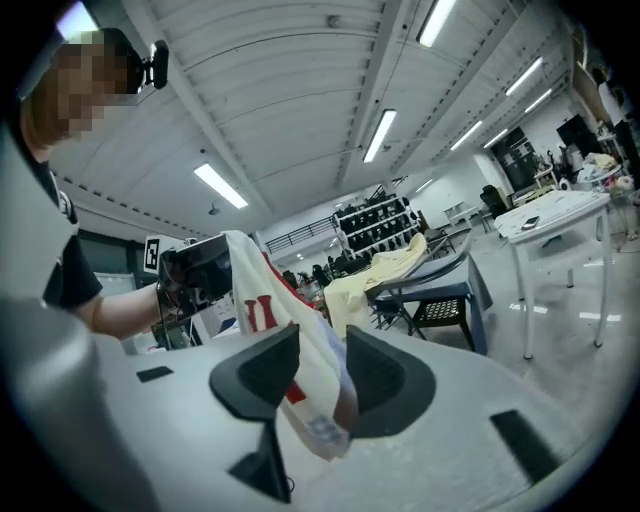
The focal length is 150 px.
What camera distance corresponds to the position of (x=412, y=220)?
3529 millimetres

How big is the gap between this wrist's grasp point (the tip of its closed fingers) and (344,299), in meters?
0.548

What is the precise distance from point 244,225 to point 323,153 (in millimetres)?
2744

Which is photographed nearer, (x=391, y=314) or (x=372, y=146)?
(x=391, y=314)

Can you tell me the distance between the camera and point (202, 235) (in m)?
3.301

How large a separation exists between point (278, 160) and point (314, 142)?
2.228 ft

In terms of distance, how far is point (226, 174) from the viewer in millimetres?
2013

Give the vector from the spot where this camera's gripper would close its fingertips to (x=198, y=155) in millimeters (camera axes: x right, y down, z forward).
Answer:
(-1589, -1285, 1323)

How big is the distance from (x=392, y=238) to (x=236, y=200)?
133.24 inches

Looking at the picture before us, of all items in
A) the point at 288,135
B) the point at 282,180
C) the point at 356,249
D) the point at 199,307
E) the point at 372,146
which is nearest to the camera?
the point at 199,307

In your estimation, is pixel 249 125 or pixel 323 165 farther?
pixel 323 165

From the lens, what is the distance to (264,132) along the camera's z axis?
64.56 inches

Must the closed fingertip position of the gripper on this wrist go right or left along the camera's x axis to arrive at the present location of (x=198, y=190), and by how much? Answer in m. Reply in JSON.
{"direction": "left", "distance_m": 2.019}

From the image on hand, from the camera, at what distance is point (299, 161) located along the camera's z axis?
2.534 metres

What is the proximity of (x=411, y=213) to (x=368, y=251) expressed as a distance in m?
1.625

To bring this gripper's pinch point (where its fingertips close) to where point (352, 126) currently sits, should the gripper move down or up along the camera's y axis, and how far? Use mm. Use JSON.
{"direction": "up", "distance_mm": 2134}

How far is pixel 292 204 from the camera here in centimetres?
394.7

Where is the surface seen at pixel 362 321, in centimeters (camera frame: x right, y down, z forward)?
(15.2, 26.4, 51.4)

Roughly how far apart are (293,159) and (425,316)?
2900 mm

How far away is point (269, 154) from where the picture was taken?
206.9 centimetres

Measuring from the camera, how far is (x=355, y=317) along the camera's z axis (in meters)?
0.538

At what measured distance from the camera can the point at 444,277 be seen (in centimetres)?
80.5

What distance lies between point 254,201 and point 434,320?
359.9cm

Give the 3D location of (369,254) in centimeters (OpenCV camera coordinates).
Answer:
(110.1, 9.7, 334.7)

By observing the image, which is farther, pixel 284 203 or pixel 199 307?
pixel 284 203

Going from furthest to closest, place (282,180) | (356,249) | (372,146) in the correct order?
(356,249) → (282,180) → (372,146)

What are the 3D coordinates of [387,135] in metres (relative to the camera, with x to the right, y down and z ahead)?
(1.392, -2.422, 2.564)
